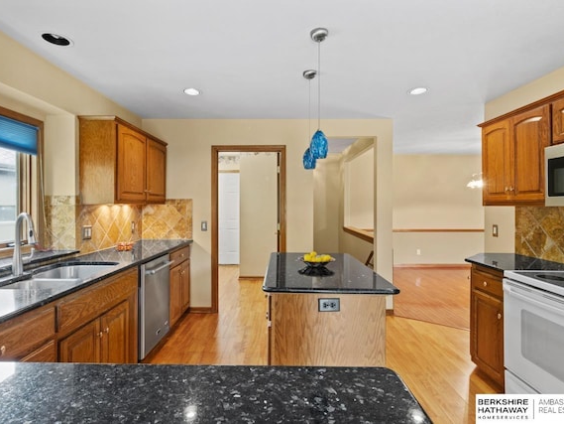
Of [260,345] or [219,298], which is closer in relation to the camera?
[260,345]

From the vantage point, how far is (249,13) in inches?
68.1

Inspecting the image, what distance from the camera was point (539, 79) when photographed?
2640 mm

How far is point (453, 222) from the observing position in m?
6.52

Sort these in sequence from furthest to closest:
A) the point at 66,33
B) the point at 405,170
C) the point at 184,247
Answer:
1. the point at 405,170
2. the point at 184,247
3. the point at 66,33

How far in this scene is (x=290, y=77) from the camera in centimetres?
260

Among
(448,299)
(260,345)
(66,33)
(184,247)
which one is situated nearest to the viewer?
(66,33)

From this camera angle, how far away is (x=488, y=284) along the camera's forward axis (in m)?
2.30

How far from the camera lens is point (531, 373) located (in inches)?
73.0

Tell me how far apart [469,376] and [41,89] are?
3.98 metres

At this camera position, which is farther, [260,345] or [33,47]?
[260,345]

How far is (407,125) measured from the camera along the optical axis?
4136mm

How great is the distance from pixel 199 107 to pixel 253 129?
2.38 ft

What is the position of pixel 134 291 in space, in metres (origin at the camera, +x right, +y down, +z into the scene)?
(-1.19, 0.64, 2.36)

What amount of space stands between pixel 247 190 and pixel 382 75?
3407mm

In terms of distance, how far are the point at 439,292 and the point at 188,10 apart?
4.85 metres

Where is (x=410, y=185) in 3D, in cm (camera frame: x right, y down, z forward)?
(274, -57, 648)

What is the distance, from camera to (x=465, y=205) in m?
6.52

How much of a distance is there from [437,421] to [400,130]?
3.59 metres

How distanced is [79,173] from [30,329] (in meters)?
1.69

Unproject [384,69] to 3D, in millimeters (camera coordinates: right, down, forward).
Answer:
(823, -1156, 2448)

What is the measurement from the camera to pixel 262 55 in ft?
7.25

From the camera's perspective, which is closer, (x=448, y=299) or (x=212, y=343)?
(x=212, y=343)
